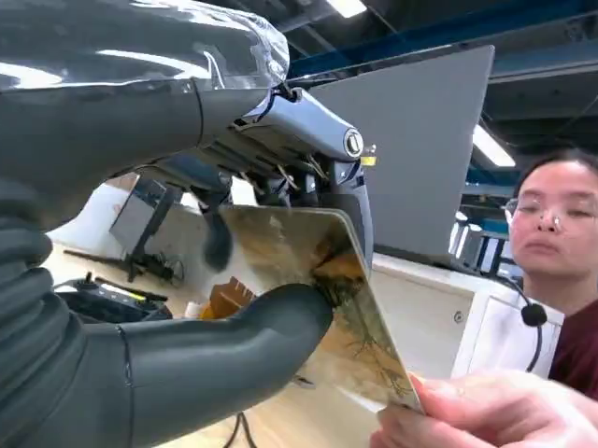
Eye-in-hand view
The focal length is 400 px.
The distance from the camera to the spot at x=442, y=235 is 446 mm.
The spot at x=390, y=133 has a depth from the camera of 541 mm.
The range from the camera to the spot at x=406, y=223 is 487 mm.
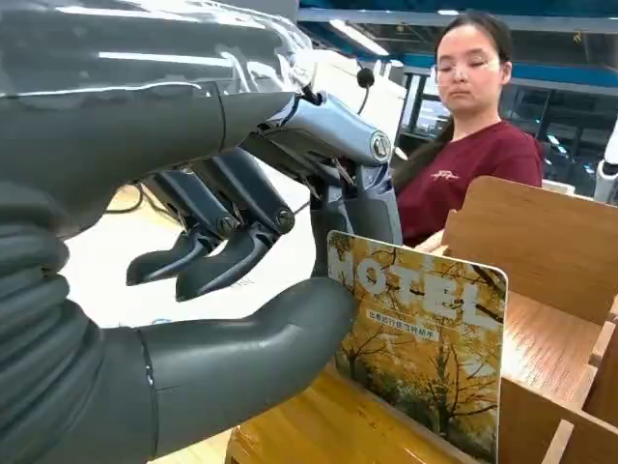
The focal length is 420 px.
The distance from the camera to the wooden box @ x=559, y=261 is 208 mm.
The spot at x=258, y=295 has a depth from the camera of 284 mm.
The range from the camera to the spot at x=356, y=100 is 575 mm.
